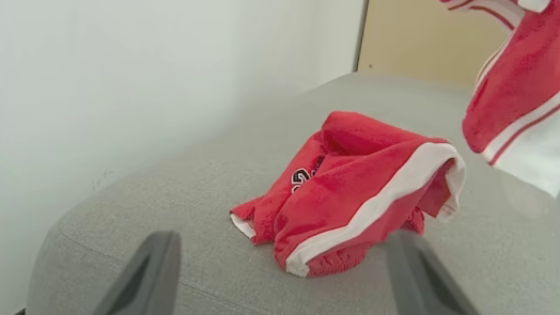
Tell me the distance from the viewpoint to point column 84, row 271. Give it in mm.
506mm

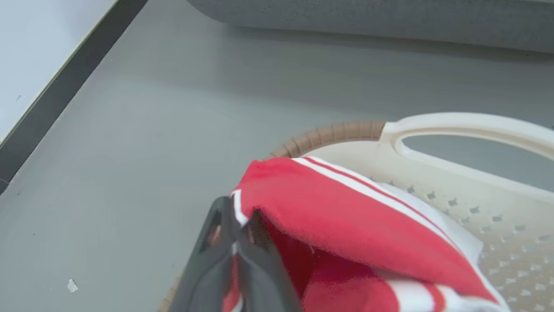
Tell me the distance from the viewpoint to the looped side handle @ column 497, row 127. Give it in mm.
137mm

